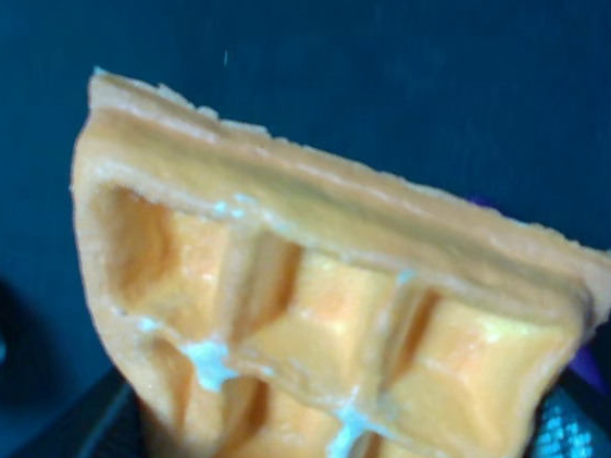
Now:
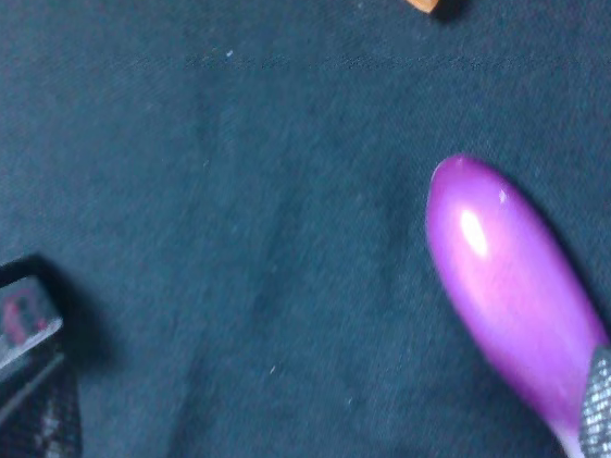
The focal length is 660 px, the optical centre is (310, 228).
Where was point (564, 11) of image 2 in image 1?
[606, 48]
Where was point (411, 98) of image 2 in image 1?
[427, 129]
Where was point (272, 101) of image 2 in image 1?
[270, 119]
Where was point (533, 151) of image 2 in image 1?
[558, 200]
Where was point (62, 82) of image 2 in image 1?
[31, 76]
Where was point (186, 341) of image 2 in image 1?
hidden
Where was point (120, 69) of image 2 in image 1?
[99, 67]
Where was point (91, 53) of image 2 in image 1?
[68, 47]
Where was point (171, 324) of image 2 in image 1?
hidden
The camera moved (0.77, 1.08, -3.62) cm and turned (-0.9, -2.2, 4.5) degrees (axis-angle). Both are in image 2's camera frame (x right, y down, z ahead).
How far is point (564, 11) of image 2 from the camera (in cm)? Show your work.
In image 1: (606, 48)
Lens distortion: small
With the camera's turn undone = (606, 48) rotated by (0.9, 2.2, -4.5) degrees = (623, 9)
Disparity in x = 623 - 564 = 59 px
Pixels from centre = 623 - 310 = 313 px
Depth = (focal length × move right - pixels from centre × move ahead) / disparity = (660 × 0.77 - 313 × (-3.62)) / 59 = (508.2 - (-1133.06)) / 59 = 1641.26 / 59 = 27.8 cm
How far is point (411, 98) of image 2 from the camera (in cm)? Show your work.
In image 1: (427, 129)
Lens distortion: small
With the camera's turn undone = (427, 129) rotated by (0.9, 2.2, -4.5) degrees = (445, 108)
Disparity in x = 445 - 411 = 34 px
Pixels from centre = 445 - 310 = 135 px
Depth = (focal length × move right - pixels from centre × move ahead) / disparity = (660 × 0.77 - 135 × (-3.62)) / 34 = (508.2 - (-488.7)) / 34 = 996.9 / 34 = 29.3 cm
